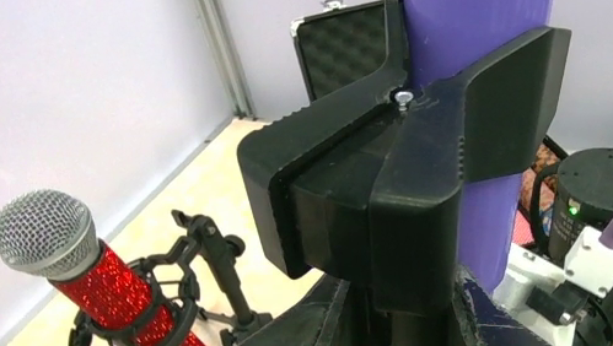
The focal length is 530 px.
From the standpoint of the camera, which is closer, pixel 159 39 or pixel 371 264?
pixel 371 264

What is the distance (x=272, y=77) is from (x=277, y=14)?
125 millimetres

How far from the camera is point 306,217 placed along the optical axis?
0.086m

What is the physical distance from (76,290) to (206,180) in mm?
490

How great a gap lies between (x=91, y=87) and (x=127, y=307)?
46.8cm

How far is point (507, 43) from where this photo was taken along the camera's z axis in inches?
4.11

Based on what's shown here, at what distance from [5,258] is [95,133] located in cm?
47.6

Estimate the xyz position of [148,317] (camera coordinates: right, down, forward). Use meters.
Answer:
(-0.107, 0.100, 0.383)

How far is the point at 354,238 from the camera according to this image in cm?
8.1

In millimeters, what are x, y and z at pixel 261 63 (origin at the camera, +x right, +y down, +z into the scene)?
(-74, -191, 971)

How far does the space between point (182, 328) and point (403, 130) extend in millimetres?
337

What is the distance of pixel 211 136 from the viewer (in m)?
0.974

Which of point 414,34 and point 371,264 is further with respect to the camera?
point 414,34

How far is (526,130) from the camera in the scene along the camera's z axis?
0.111 m

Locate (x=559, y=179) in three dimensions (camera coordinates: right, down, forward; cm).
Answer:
(13.0, 0.3, 25.6)

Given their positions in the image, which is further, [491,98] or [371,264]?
[491,98]

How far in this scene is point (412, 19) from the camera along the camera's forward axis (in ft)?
0.371

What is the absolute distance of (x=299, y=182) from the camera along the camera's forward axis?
8.5 centimetres

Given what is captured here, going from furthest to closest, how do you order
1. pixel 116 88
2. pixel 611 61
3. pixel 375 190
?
pixel 116 88 → pixel 611 61 → pixel 375 190

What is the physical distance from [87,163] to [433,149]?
2.486 feet

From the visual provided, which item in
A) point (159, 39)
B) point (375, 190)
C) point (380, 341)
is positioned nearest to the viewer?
point (375, 190)

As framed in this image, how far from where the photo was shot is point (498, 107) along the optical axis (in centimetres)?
10.6

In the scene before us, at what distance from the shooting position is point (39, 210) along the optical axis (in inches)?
13.06
